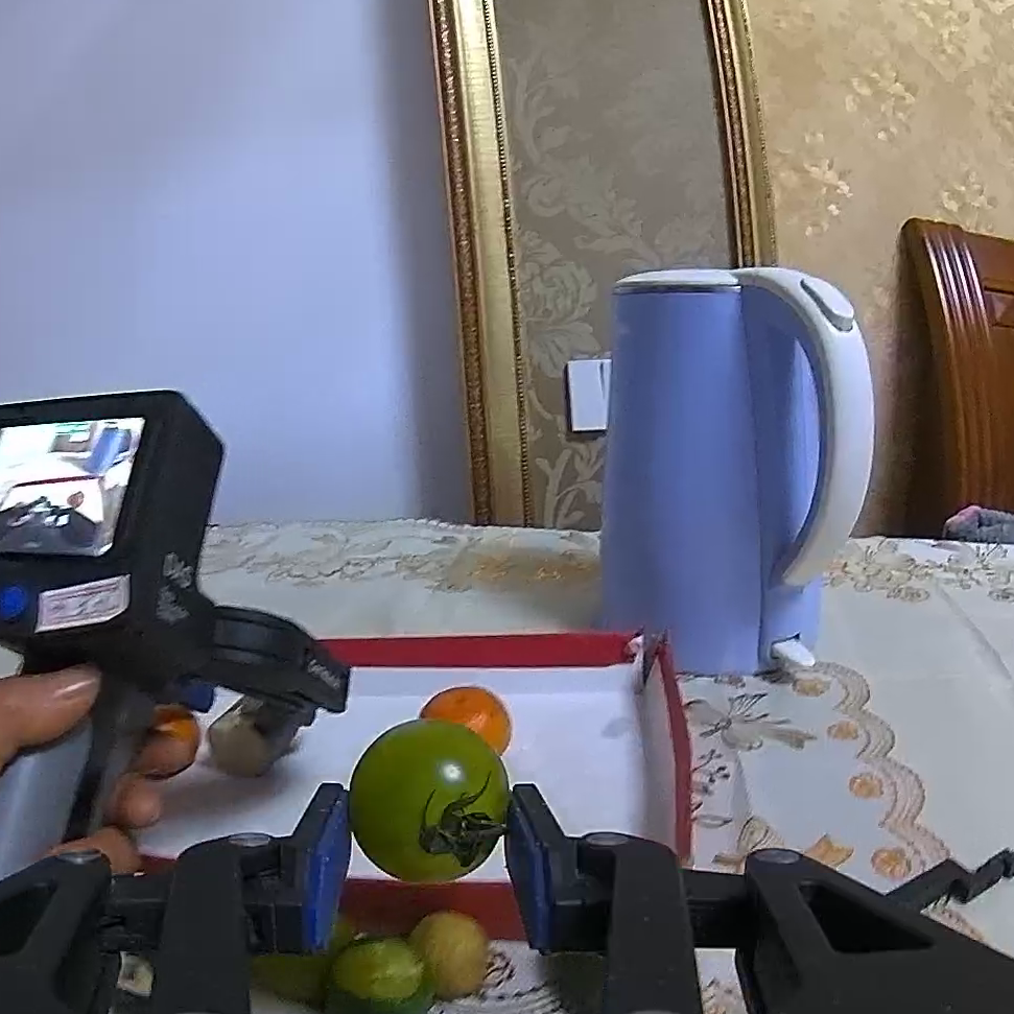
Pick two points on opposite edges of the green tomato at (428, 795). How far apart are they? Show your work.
Physical size ≈ 3.0 cm
Edge pixels: (411, 882), (444, 718)
Size in the image = sqrt((444 - 411)^2 + (882 - 718)^2) = 167 px
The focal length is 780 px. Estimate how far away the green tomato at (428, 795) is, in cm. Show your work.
Depth = focal length * physical size / size in the image = 780 * 3.0 / 167 = 14.0 cm
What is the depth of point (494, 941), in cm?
26.5
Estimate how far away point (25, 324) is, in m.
1.042
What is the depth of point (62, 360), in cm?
106.1
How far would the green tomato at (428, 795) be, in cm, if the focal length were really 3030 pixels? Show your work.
Depth = focal length * physical size / size in the image = 3030 * 3.0 / 167 = 54.4 cm
